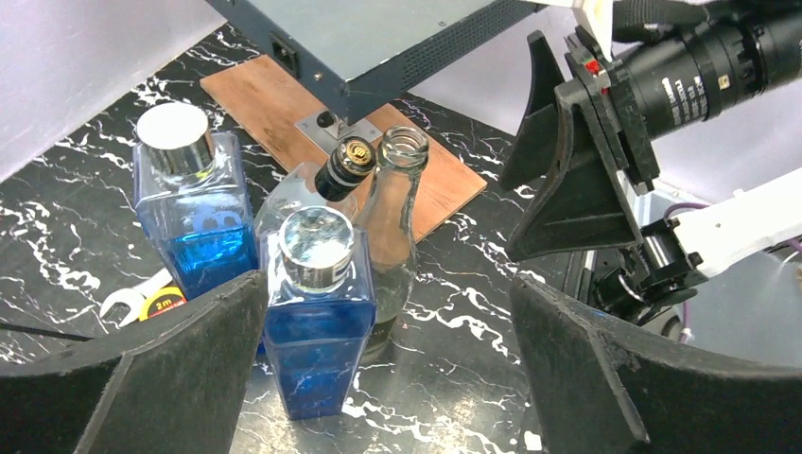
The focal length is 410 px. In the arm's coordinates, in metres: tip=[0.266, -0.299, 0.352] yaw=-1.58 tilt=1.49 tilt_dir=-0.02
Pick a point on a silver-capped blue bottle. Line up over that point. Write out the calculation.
Silver-capped blue bottle: at (318, 326)
Going straight down, the gripper lands at: (336, 431)
Error right in the image ≈ -0.024 m
Error up in the image ≈ 0.011 m
Image right, in the arm's axes = (cos(yaw), sin(yaw)) = (cos(-1.58), sin(-1.58)) = (-0.009, -1.000)
Image up, in the arm's axes = (-sin(yaw), cos(yaw)) = (1.000, -0.009)
Move = error right · image right + error up · image up = -0.024 · (-0.009, -1.000) + 0.011 · (1.000, -0.009) = (0.011, 0.024) m
New position = tip + move = (0.266, -0.299) + (0.011, 0.024) = (0.277, -0.275) m
Length of the move = √(0.011² + 0.024²) = 0.026 m
Lined up before moving (within 0.02 m)? 0.026 ≥ 0.02, so no
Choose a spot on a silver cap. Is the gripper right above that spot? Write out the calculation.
Silver cap: at (318, 244)
Going straight down, the gripper lands at: (336, 431)
Error right in the image ≈ -0.027 m
Error up in the image ≈ 0.029 m
Image right, in the arm's axes = (cos(yaw), sin(yaw)) = (cos(-1.58), sin(-1.58)) = (-0.009, -1.000)
Image up, in the arm's axes = (-sin(yaw), cos(yaw)) = (1.000, -0.009)
Move = error right · image right + error up · image up = -0.027 · (-0.009, -1.000) + 0.029 · (1.000, -0.009) = (0.029, 0.027) m
New position = tip + move = (0.266, -0.299) + (0.029, 0.027) = (0.295, -0.272) m
Length of the move = √(0.029² + 0.027²) = 0.040 m
Lined up (within 0.02 m)? 0.040 ≥ 0.02, so no
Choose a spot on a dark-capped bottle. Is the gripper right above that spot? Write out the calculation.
Dark-capped bottle: at (343, 165)
Going straight down, the gripper lands at: (336, 431)
Error right in the image ≈ -0.019 m
Error up in the image ≈ 0.120 m
Image right, in the arm's axes = (cos(yaw), sin(yaw)) = (cos(-1.58), sin(-1.58)) = (-0.009, -1.000)
Image up, in the arm's axes = (-sin(yaw), cos(yaw)) = (1.000, -0.009)
Move = error right · image right + error up · image up = -0.019 · (-0.009, -1.000) + 0.120 · (1.000, -0.009) = (0.120, 0.018) m
New position = tip + move = (0.266, -0.299) + (0.120, 0.018) = (0.386, -0.281) m
Length of the move = √(0.120² + 0.018²) = 0.121 m
Lined up (within 0.02 m)? 0.121 ≥ 0.02, so no
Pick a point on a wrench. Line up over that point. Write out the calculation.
Wrench: at (119, 300)
Going straight down, the gripper lands at: (336, 431)
Error right in the image ≈ -0.251 m
Error up in the image ≈ 0.123 m
Image right, in the arm's axes = (cos(yaw), sin(yaw)) = (cos(-1.58), sin(-1.58)) = (-0.009, -1.000)
Image up, in the arm's axes = (-sin(yaw), cos(yaw)) = (1.000, -0.009)
Move = error right · image right + error up · image up = -0.251 · (-0.009, -1.000) + 0.123 · (1.000, -0.009) = (0.125, 0.250) m
New position = tip + move = (0.266, -0.299) + (0.125, 0.250) = (0.391, -0.049) m
Length of the move = √(0.125² + 0.250²) = 0.280 m
Lined up before moving (within 0.02 m)? 0.280 ≥ 0.02, so no
